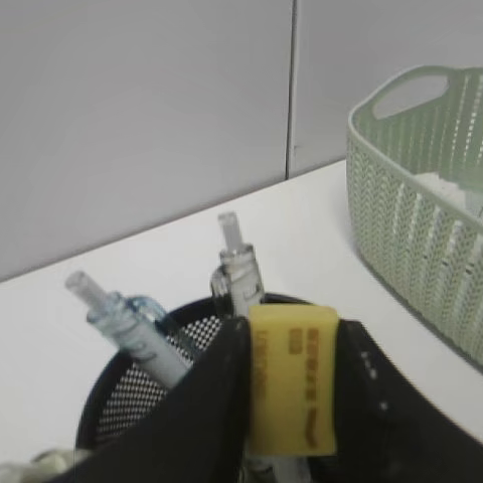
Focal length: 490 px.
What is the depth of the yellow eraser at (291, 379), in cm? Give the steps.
Physical span ≈ 1.7 cm
Endpoints: (252, 379), (333, 379)
Apparent span = 333 − 252 = 81 px
Distance = focal length × physical span / apparent span = 490 × 1.7 / 81 = 10.3 cm
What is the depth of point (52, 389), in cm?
22.6
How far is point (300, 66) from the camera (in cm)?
31.8
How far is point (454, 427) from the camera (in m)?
0.076
